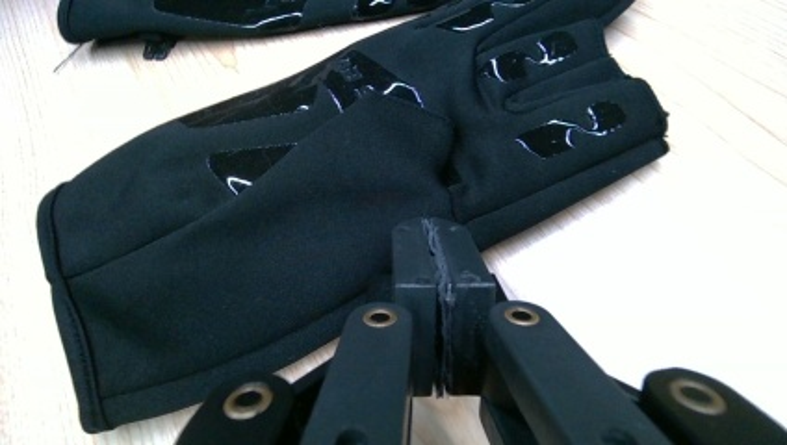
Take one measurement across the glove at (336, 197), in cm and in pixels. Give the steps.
Actual size ≈ 16.9 cm
Endpoints: (57, 315), (625, 76)
Apparent size = √((625 − 57)² + (315 − 76)²) = 616 px
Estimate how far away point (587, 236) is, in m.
0.12
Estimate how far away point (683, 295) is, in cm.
10.7
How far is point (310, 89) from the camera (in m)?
0.13
